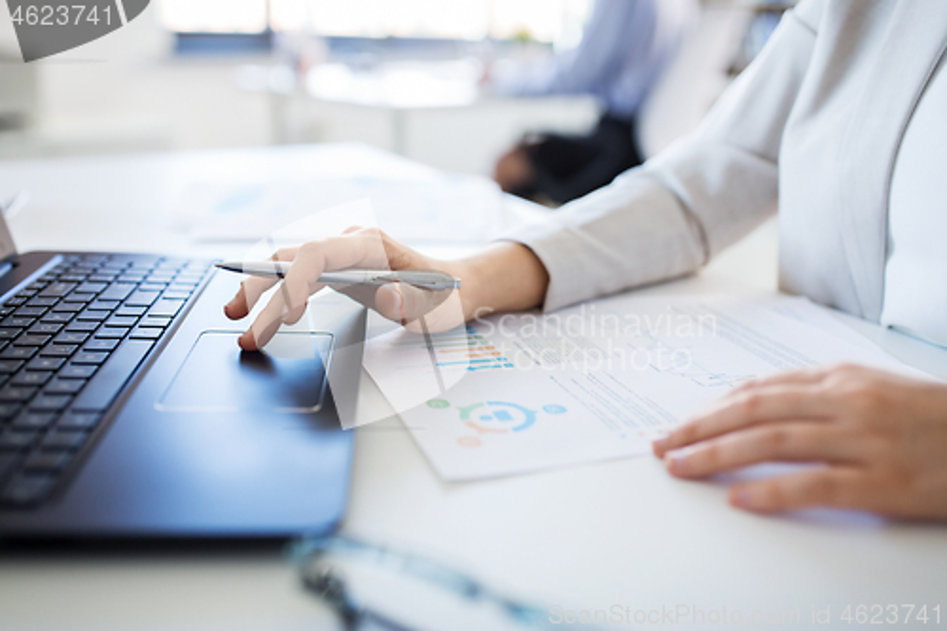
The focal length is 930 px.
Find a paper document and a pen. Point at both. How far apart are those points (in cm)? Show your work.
Paper document: pixel (589, 376), depth ≈ 48.1 cm
Pen: pixel (351, 275), depth ≈ 49.1 cm
Difference in the image plane ≈ 13.5 cm
Depth difference = 49.1 − 48.1 = 1.0 cm
Straight-line distance = √(difference in the image plane² + depth difference²) = √(13.5² + 1.0²) = 13.5 cm
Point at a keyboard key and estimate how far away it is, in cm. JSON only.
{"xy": [112, 376], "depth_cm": 42.0}
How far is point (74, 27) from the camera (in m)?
0.670
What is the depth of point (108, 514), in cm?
34.0
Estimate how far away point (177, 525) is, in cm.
34.1
